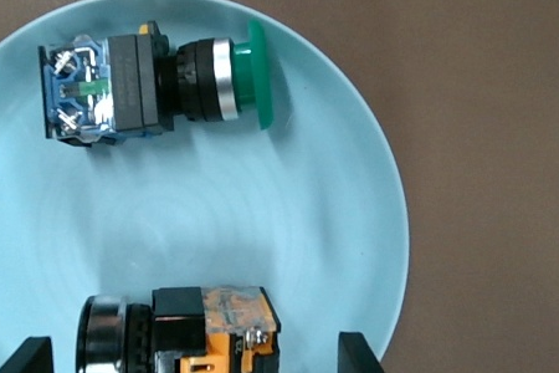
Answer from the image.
<question>Is the small black-bodied orange switch at column 181, row 346 farther from the right or left edge of the photo?</question>
<answer>right</answer>
<question>With pixel x increasing to the right, is the small black-bodied orange switch at column 181, row 346's x-coordinate minus the image centre's x positive or negative?</question>
<answer>negative</answer>
